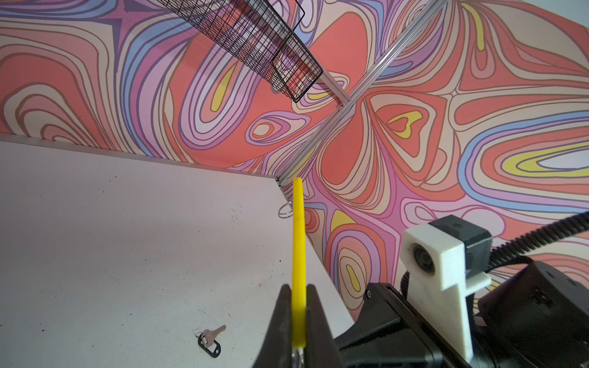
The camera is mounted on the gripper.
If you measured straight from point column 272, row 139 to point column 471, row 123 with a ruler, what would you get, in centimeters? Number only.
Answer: 65.2
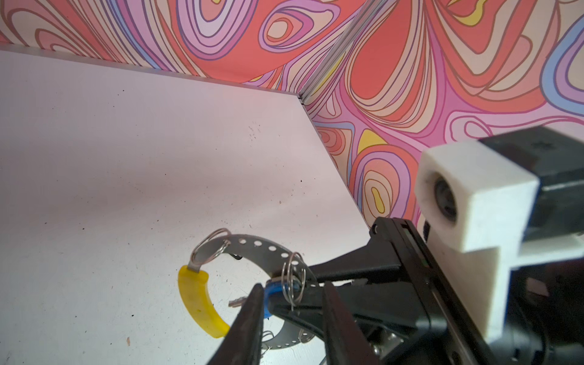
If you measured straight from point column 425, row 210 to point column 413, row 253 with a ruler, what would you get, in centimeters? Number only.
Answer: 4.9
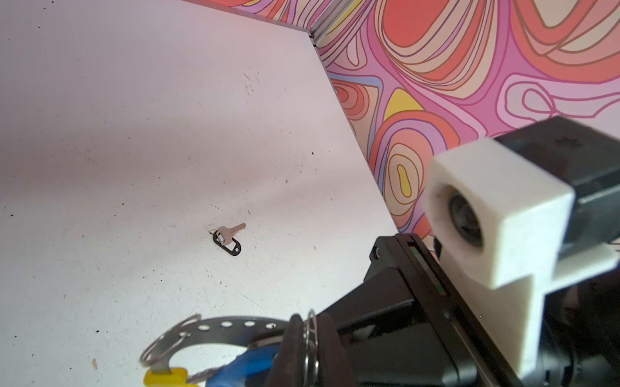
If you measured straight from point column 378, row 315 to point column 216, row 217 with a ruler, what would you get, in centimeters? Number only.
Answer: 33.9
